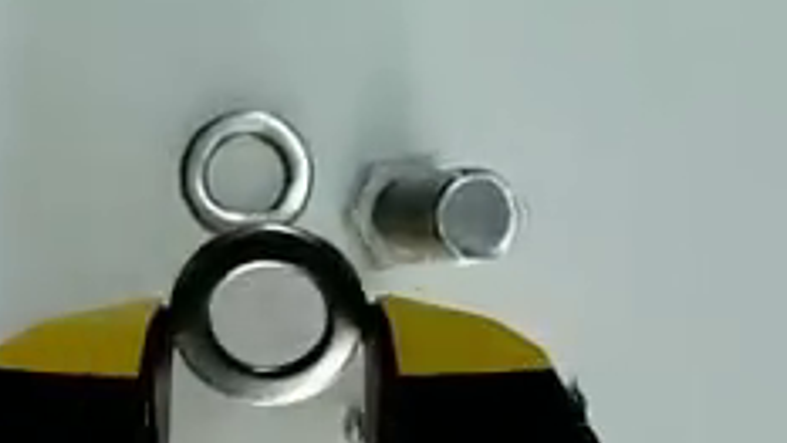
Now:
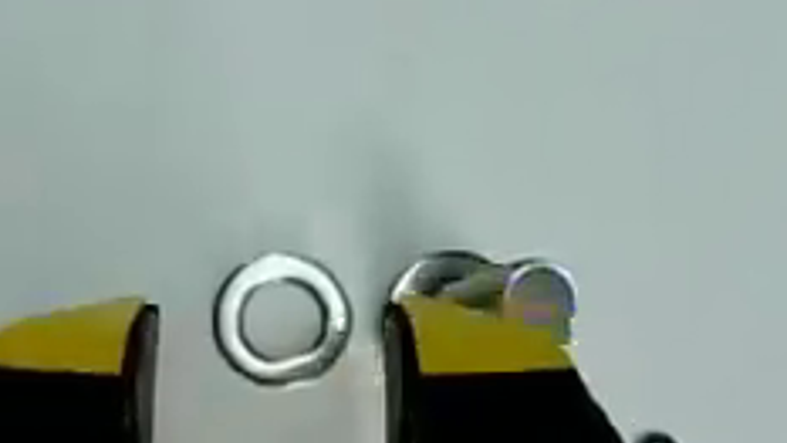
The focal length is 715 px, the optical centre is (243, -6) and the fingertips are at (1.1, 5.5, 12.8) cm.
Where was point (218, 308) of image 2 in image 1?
[188, 157]
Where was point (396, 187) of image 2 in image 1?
[393, 84]
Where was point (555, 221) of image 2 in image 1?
[530, 146]
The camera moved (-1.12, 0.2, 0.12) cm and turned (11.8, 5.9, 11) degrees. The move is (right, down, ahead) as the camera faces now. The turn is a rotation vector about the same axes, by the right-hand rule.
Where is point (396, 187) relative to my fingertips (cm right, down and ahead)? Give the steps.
Same point in image 1: (393, 84)
Lens distortion: too large to triangulate
Depth ≈ 19.2 cm
Right of the camera ≈ 4.3 cm
Down from the camera ≈ 5.4 cm
From the fingertips = (right, down, depth) - fingertips = (4.3, 5.4, 19.2) - (1.1, 5.5, 12.8) = (3.2, -0.1, 6.4) cm
If I closed now, would that point be between the fingertips? no
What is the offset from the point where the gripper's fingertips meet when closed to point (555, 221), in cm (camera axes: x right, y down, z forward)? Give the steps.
Same point in image 1: (530, 146)
Lens distortion: too large to triangulate
Depth ≈ 18.7 cm
Right of the camera ≈ 9.1 cm
Down from the camera ≈ 6.6 cm
From the fingertips = (right, down, depth) - fingertips = (9.1, 6.6, 18.7) - (1.1, 5.5, 12.8) = (8.0, 1.1, 5.9) cm
If I closed now, would that point be between the fingertips? no
